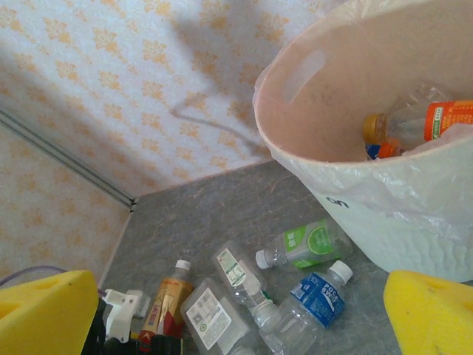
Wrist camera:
<question>If the camera pans steadily, which direction, right or left, makes the bin near (403, 207) drop out of view soonest?</question>
<answer>left</answer>
<question>Between saying the orange-label bottle near (447, 114) is on the photo's right and saying it is on the photo's left, which is the mistake, the first or the second?</question>
<answer>the second</answer>
